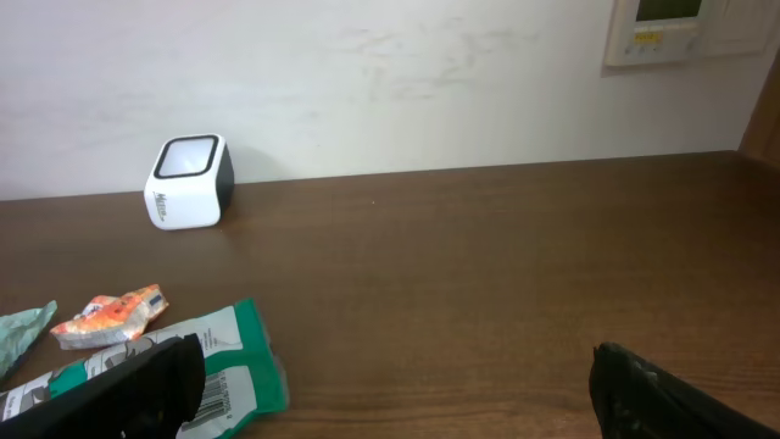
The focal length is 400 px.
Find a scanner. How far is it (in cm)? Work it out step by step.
Pixel: (189, 182)
Opposite edges: (145, 187), (232, 177)
Size in the image = sqrt((232 - 145)^2 + (187 - 177)^2) = 88 px
Actual size ≈ 11.3 cm
Distance from the camera = focal length * actual size / size in the image = 400 * 11.3 / 88 = 51.4 cm
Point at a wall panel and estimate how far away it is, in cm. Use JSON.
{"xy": [677, 31], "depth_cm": 51.7}
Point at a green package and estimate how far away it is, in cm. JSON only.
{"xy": [226, 367], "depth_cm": 29.0}
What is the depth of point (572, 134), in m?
0.60
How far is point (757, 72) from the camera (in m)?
0.56
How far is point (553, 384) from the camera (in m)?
0.28
